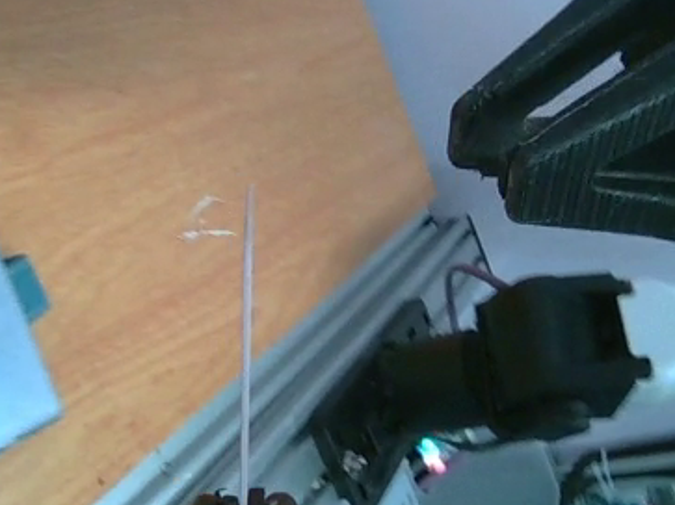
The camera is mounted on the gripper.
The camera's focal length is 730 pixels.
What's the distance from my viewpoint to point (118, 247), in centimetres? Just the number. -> 31.2
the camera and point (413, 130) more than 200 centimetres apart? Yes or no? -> No.
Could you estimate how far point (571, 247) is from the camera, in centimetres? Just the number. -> 74.5
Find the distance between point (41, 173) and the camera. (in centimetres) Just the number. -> 28.5
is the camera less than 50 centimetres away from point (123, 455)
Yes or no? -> Yes.
